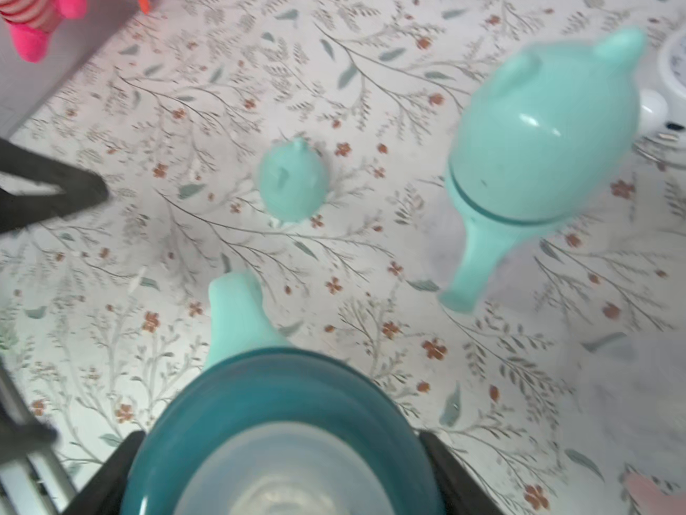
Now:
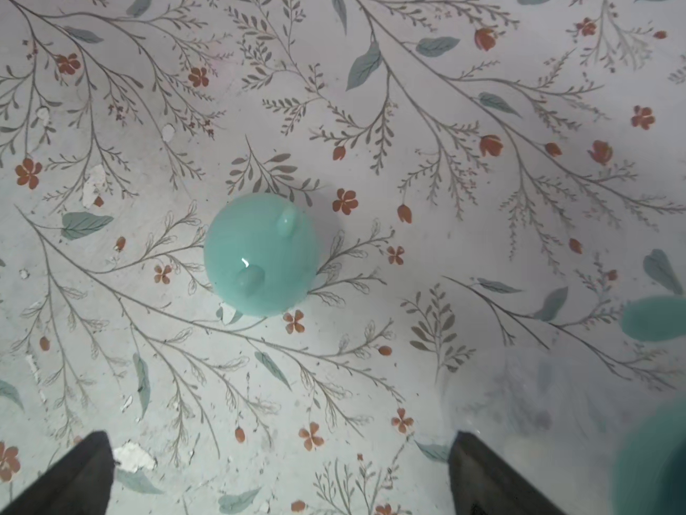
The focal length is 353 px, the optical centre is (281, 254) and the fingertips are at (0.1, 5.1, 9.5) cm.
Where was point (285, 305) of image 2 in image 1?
[309, 211]
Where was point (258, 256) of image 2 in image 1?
[284, 165]
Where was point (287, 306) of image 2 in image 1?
[311, 212]
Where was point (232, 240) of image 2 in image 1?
[268, 162]
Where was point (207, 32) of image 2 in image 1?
[253, 81]
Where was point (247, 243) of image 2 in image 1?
[277, 157]
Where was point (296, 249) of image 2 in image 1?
[307, 160]
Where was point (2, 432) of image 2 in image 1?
[149, 306]
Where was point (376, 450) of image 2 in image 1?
[379, 289]
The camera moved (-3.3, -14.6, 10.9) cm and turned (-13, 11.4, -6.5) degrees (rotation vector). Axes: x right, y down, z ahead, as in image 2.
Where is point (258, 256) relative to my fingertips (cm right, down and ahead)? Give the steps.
In image 1: (284, 165)
Lens distortion: small
Corrected for the turn = (284, 165) rotated by (13, -11.4, 6.5) degrees = (226, 67)
Disparity in y = 67 - 256 = -189 px
Pixels from centre = 67 - 254 = -187 px
Depth = (focal length · move down - pixels from centre · move ahead) / disparity = (353 · (-14.6) - (-187) · 10.9) / (-189) = (-5153.8 - (-2038.3)) / (-189) = -3115.5 / (-189) = 16.5 cm
Right of the camera = (x - centre x) · depth / focal length = (258 - 281) · 16.5 / 353 = -1.1 cm
Down from the camera = (y - centre y) · depth / focal length = (256 - 254) · 16.5 / 353 = 0.1 cm
Offset = (right, down, depth) - fingertips = (-1.1, 0.1, 16.5) - (0.1, 5.1, 9.5) = (-1.2, -5.0, 7.0) cm
Between the fingers? no
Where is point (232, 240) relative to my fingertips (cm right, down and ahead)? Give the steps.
In image 1: (268, 162)
Lens distortion: small
Corrected for the turn = (268, 162) rotated by (13, -11.4, 6.5) degrees = (208, 60)
Disparity in y = 60 - 240 = -180 px
Pixels from centre = 60 - 254 = -194 px
Depth = (focal length · move down - pixels from centre · move ahead) / disparity = (353 · (-14.6) - (-194) · 10.9) / (-180) = (-5153.8 - (-2114.6)) / (-180) = -3039.2 / (-180) = 16.9 cm
Right of the camera = (x - centre x) · depth / focal length = (232 - 281) · 16.9 / 353 = -2.3 cm
Down from the camera = (y - centre y) · depth / focal length = (240 - 254) · 16.9 / 353 = -0.7 cm
Offset = (right, down, depth) - fingertips = (-2.3, -0.7, 16.9) - (0.1, 5.1, 9.5) = (-2.4, -5.8, 7.4) cm
Between the fingers? no
